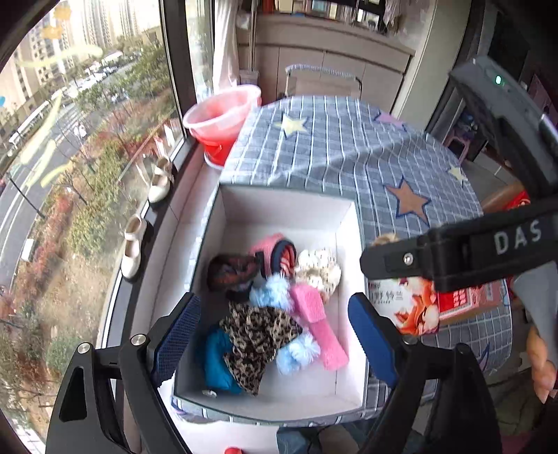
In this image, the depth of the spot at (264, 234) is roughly 36.2 cm.
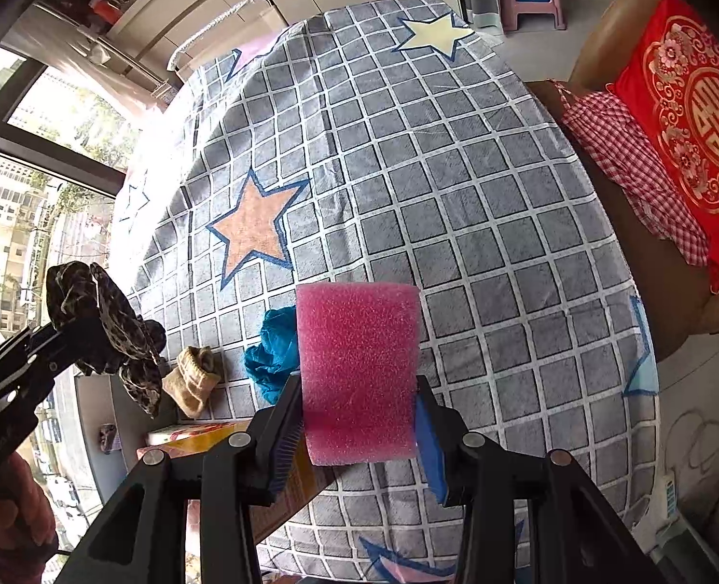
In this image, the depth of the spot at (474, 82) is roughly 25.3 cm.
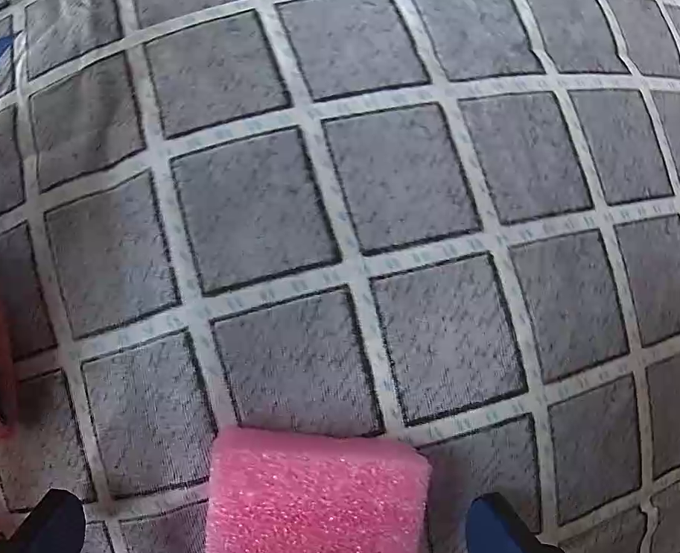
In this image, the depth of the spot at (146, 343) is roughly 11.1 cm.
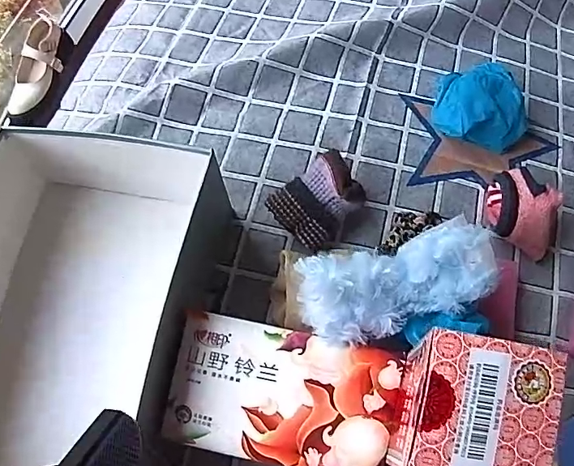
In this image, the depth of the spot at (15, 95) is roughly 92.2 cm.
